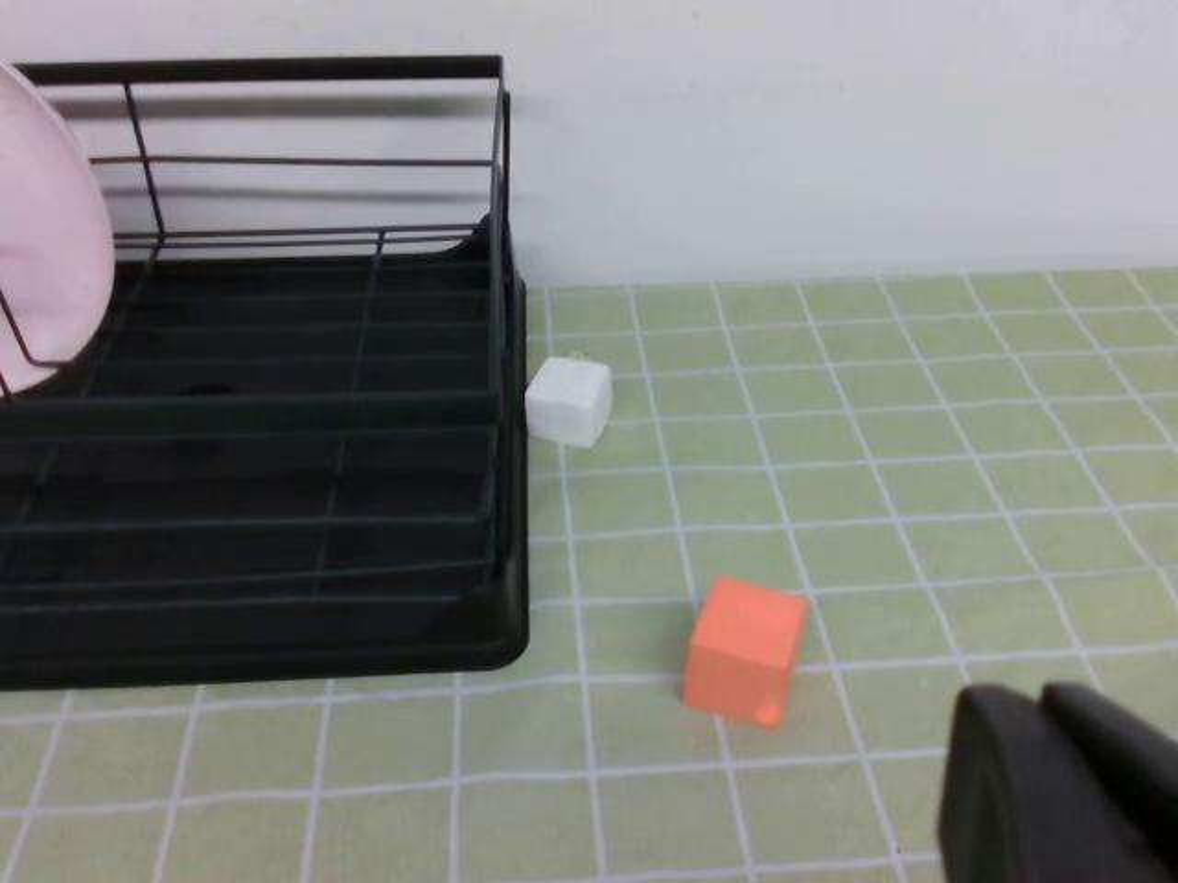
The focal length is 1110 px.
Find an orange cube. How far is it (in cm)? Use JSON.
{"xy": [744, 650], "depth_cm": 38.5}
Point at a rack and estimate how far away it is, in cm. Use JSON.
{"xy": [277, 72], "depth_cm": 56.0}
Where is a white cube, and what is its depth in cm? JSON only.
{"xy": [567, 400], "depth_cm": 50.6}
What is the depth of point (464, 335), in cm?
54.8
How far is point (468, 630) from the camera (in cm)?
40.8
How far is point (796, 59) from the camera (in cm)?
59.4
